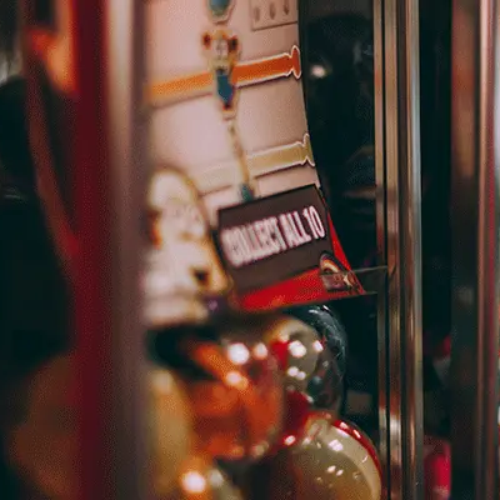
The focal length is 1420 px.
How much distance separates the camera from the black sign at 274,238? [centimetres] about 61.7 centimetres
